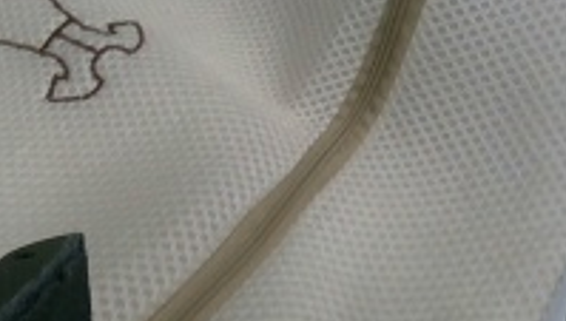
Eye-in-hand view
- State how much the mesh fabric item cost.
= Can't tell from the photo.
- Tell me if the spot at pixel [214, 203] is farther away than the spot at pixel [257, 21].
= no
- Distance of the zipper at [300, 183] from the lens? (in cm)
= 19.9
- Quick one: the spot at pixel [447, 100] or the spot at pixel [465, 311], which is farther out from the camera?
= spot at pixel [447, 100]
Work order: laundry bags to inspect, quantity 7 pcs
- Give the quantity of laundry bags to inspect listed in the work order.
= 7 pcs
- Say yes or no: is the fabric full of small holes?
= Yes, the fabric is covered in small holes.
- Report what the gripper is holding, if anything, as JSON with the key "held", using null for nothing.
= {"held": null}
